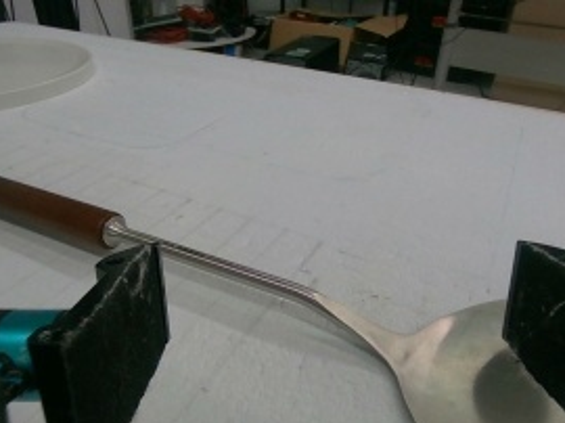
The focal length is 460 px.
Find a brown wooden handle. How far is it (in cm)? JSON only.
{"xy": [65, 218], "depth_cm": 20.2}
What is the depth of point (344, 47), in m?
2.308
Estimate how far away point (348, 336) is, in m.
0.171
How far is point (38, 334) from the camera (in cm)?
6.3
